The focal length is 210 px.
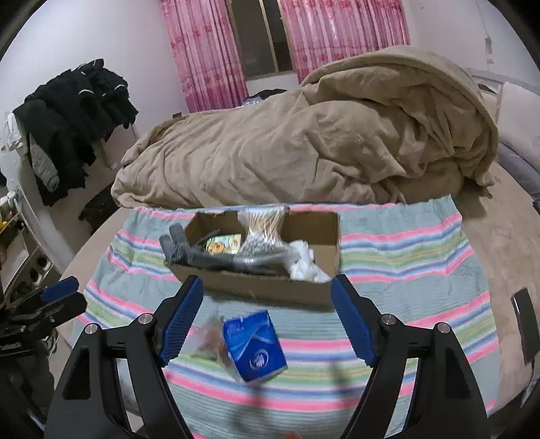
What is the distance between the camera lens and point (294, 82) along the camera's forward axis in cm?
225.0

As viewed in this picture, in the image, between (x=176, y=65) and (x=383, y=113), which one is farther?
(x=176, y=65)

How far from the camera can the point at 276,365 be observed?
0.191 metres

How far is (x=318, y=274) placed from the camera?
256 millimetres

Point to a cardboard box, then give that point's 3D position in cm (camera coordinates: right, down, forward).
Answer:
[270,287], at (0.5, 8.1, 24.7)

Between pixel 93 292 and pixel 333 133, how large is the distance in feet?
2.002

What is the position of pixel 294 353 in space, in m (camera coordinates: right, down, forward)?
(0.034, 0.159, 0.213)

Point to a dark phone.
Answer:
(525,321)

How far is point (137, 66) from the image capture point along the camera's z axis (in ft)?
5.172

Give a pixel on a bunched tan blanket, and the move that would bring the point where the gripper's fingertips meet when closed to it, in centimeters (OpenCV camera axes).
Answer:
[321, 142], offset (11.0, -19.7, 26.1)

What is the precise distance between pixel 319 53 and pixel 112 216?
2.666 m

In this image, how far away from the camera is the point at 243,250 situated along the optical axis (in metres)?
0.280

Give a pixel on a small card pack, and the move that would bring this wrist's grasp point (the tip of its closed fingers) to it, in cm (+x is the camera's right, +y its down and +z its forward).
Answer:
[224, 244], offset (-7.2, 0.2, 22.1)

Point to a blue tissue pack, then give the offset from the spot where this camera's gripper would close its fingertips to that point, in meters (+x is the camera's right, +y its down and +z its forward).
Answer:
(255, 346), offset (-0.013, 0.097, 0.064)

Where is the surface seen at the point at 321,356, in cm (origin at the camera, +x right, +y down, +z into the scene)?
(6.5, 15.9, 20.3)

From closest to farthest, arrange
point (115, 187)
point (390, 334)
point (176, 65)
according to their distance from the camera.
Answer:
point (390, 334) < point (115, 187) < point (176, 65)

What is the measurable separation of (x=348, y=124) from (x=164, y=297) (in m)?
0.471

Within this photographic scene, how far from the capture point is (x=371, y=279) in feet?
0.897

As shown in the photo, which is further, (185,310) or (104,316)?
(104,316)

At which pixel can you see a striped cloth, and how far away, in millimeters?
(405, 257), 293 millimeters

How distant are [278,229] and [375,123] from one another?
11.15 inches

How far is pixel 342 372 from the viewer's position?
17.9 centimetres

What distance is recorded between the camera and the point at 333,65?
360mm
